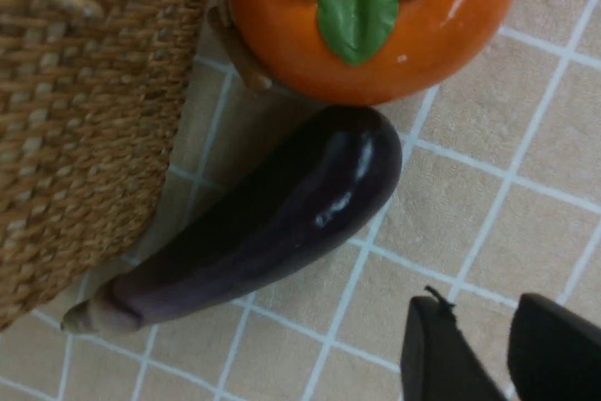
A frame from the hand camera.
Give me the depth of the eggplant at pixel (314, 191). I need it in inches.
Seen from the camera, the eggplant at pixel (314, 191) lies at a depth of 6.3 inches.
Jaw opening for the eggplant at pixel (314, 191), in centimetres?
A gripper closing on the eggplant at pixel (314, 191) needs an opening of about 3.5 centimetres.
